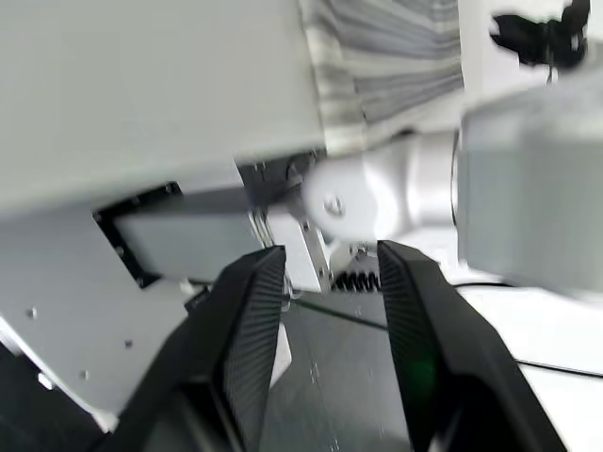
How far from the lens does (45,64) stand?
8.2cm

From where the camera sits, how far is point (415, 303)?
6.3 centimetres

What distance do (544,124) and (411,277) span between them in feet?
0.352

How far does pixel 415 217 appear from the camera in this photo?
18.0 cm

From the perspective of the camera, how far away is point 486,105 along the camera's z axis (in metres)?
0.144

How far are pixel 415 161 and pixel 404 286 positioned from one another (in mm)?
128

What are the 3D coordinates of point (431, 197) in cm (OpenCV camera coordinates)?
(7.1, -2.6, 17.0)

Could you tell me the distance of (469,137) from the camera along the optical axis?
14.3 cm

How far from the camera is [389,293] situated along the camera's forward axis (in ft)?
0.268

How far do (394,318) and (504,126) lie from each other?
11.3cm

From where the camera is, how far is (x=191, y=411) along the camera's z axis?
5.9cm

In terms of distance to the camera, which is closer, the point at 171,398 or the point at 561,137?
the point at 171,398

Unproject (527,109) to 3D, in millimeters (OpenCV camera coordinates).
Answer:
(95, -58, 126)

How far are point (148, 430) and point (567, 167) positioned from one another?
0.163 meters

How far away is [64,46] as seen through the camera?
8.4 cm

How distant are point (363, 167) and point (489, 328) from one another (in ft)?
0.460

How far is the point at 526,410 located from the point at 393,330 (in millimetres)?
36

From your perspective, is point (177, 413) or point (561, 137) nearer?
point (177, 413)

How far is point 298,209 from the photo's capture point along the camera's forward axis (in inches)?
8.39

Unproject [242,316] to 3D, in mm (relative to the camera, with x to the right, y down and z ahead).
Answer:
(-16, 17, 64)
